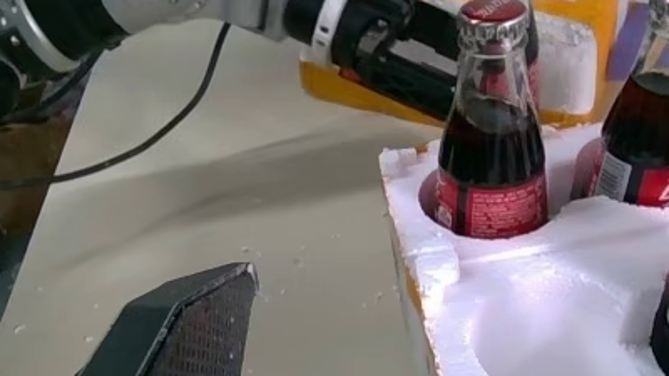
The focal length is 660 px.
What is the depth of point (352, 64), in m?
0.401
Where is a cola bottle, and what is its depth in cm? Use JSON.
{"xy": [489, 181], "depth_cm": 28.7}
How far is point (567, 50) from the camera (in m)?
0.465
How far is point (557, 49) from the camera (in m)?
0.463
